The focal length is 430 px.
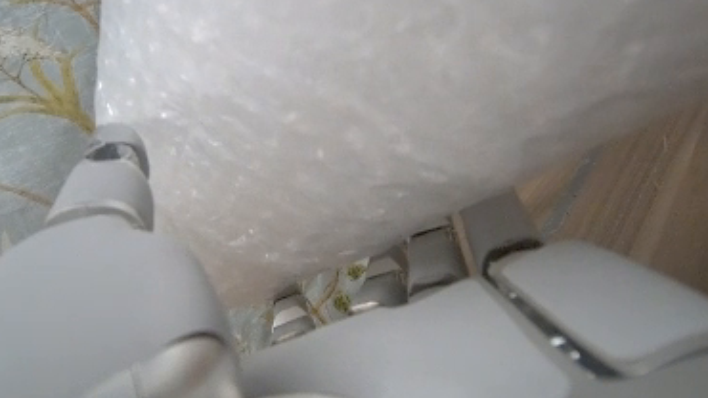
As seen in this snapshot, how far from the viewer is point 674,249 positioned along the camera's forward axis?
0.23m

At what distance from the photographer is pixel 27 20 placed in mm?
427

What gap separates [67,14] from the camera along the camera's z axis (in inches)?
17.91

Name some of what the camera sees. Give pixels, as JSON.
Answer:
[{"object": "roll", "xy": [504, 25]}]

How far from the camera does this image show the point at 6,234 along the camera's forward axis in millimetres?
335

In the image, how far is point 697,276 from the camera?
207mm

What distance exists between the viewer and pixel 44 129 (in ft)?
1.28

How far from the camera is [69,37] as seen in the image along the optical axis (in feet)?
1.46
